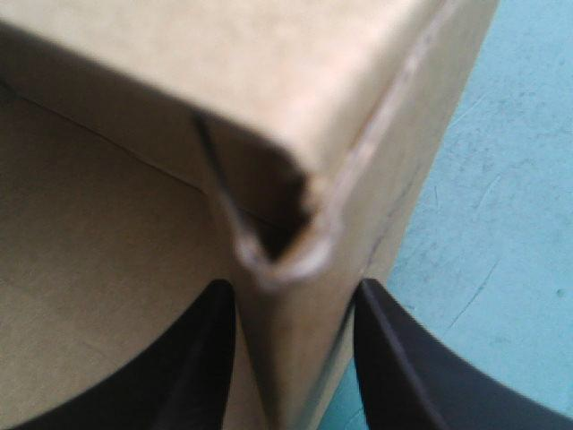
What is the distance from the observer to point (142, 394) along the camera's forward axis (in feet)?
0.225

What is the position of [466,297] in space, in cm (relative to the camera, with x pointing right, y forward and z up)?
(9.2, 22.6, -5.3)

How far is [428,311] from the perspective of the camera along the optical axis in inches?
8.84

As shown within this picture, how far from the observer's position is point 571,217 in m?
0.240

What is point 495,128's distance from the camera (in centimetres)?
26.9

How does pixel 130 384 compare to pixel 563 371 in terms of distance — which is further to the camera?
pixel 563 371

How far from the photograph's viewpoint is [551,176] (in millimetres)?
252

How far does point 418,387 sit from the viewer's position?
71 mm

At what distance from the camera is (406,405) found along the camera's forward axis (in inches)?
2.92

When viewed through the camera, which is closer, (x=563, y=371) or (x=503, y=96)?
(x=563, y=371)

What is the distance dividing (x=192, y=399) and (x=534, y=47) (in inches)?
12.31

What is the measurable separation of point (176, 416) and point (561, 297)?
220 millimetres

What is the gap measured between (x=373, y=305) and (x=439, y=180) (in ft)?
0.571

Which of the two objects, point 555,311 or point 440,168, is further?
point 440,168

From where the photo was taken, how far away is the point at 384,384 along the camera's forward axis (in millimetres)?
89

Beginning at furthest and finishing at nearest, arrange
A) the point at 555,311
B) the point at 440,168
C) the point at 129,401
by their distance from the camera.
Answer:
the point at 440,168
the point at 555,311
the point at 129,401

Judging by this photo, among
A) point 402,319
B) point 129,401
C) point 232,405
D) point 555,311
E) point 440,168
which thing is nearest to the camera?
point 129,401

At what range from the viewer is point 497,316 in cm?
22.1

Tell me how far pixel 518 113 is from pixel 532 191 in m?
0.054

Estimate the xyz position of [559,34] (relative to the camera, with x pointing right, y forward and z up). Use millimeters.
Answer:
(183, 298, 107)

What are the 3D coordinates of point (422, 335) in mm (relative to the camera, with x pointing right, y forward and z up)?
(27, 89, -28)

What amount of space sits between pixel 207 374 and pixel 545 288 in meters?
0.201

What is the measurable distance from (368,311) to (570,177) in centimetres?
20.9
